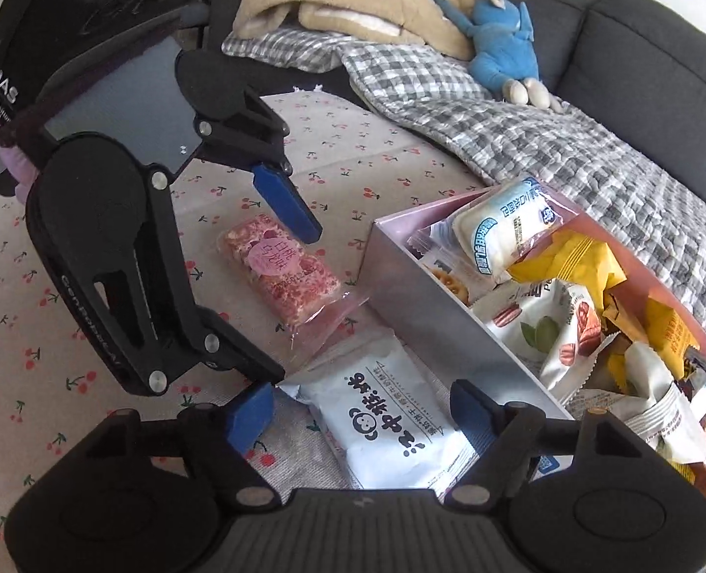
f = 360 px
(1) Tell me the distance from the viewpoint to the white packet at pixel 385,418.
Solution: 13.5 cm
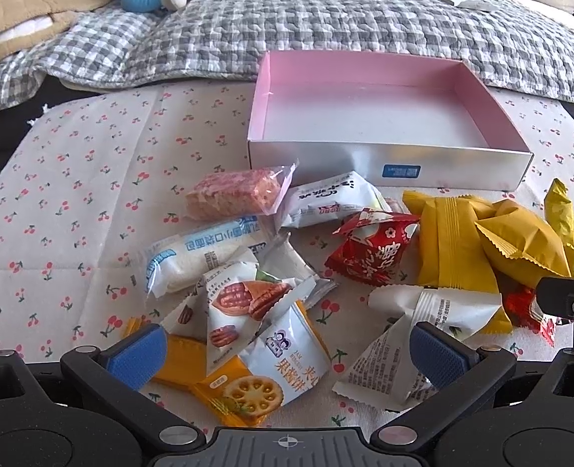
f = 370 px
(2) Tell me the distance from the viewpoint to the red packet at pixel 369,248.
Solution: 21.4 cm
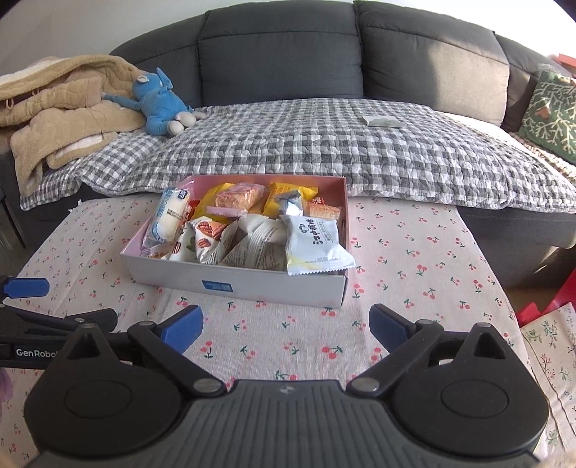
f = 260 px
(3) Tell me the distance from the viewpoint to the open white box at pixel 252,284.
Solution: 25.2 cm
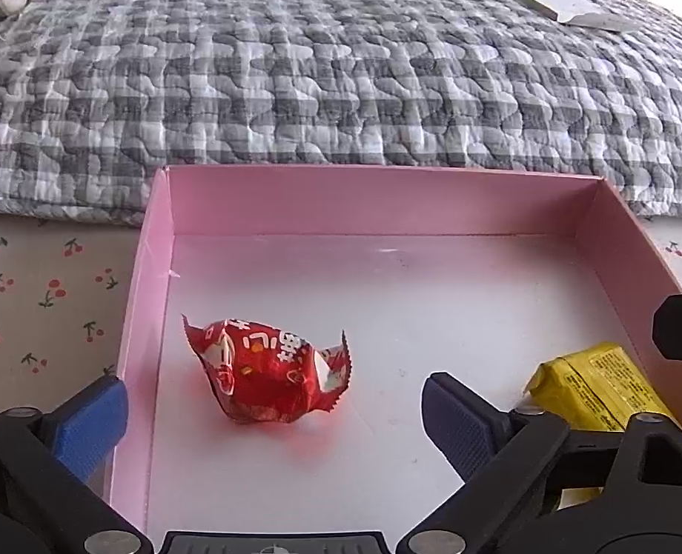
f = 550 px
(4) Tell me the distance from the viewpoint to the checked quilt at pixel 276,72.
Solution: 31.3 cm
